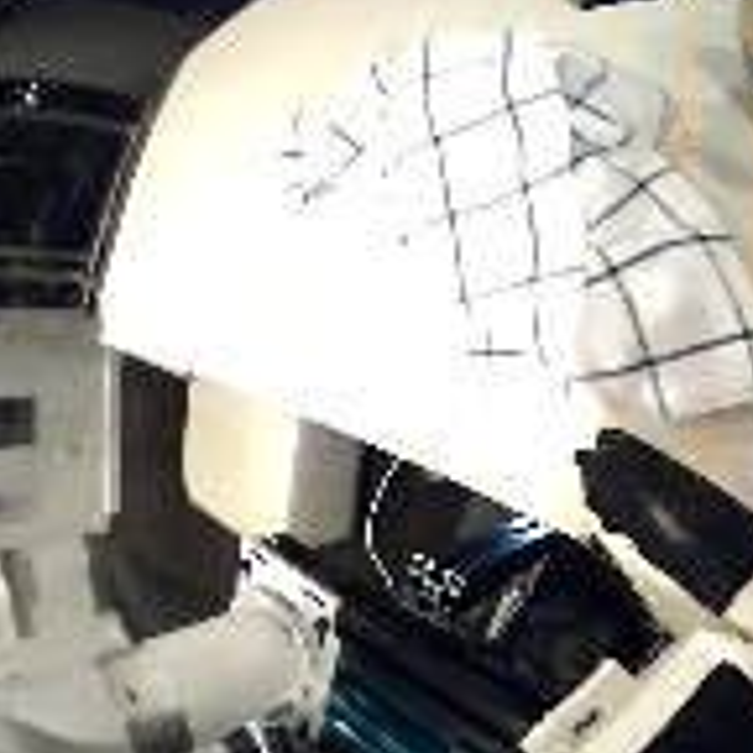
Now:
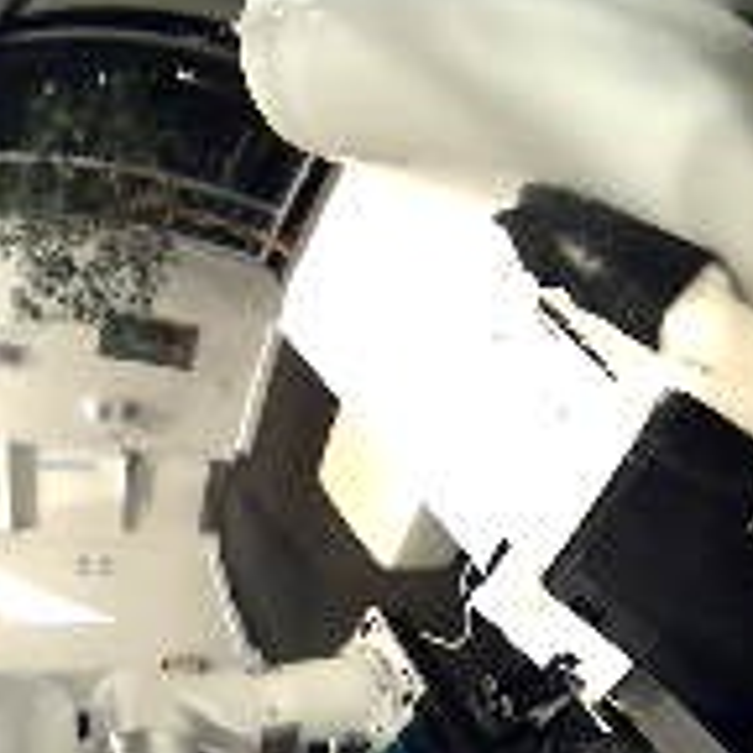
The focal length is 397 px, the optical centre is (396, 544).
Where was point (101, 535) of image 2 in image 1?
[1, 652]
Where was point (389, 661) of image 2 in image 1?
[287, 595]
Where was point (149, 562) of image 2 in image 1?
[56, 662]
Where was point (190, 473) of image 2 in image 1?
[68, 557]
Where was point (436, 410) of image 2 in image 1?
[262, 305]
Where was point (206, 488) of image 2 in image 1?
[89, 568]
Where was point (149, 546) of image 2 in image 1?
[50, 646]
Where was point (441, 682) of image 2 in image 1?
[355, 590]
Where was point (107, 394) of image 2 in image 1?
out of view
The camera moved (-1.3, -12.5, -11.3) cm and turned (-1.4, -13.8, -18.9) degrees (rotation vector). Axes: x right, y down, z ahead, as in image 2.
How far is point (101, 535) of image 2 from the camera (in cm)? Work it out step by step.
In image 1: (1, 652)
Lens distortion: too large to triangulate
Depth by eye ~ 355.8 cm
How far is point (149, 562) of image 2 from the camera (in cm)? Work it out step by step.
In image 1: (56, 662)
Lens distortion: too large to triangulate
Depth by eye ~ 371.5 cm
